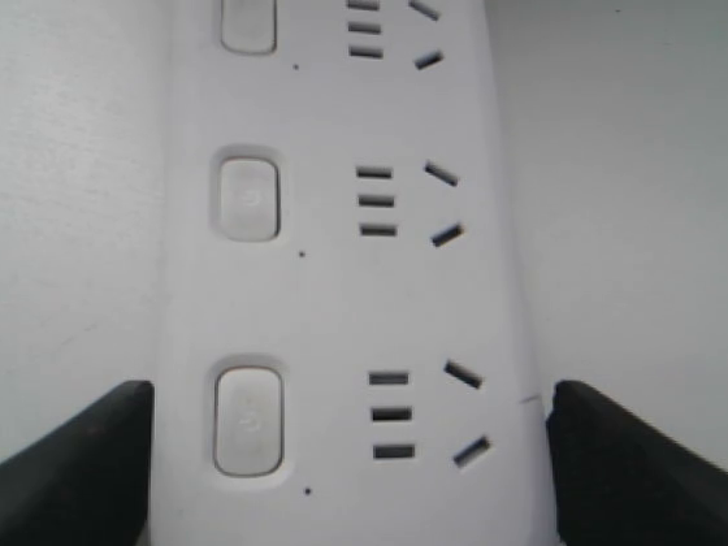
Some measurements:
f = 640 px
1. In the wrist camera image, what side-to-side and up-down translation aligns the tool tip with the strip near x=352, y=299? Reply in plain English.
0.1 centimeters left and 2.8 centimeters up to line up with the strip near x=352, y=299.
2. In the direction the gripper is pointing, how far off is the strip near x=352, y=299? Reply in plain English.
Looks like 0.7 centimeters.
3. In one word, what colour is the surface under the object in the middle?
White
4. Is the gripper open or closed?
It is open.
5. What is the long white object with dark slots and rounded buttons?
It is a power strip with several outlets and switches.
6. What's the lateral misalignment of the spot near x=248, y=419 relative to the jaws? Reply in plain English.
1.9 centimeters left, roughly.
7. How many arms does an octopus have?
An octopus has eight arms.
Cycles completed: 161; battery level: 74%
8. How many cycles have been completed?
161 cycles have been completed.
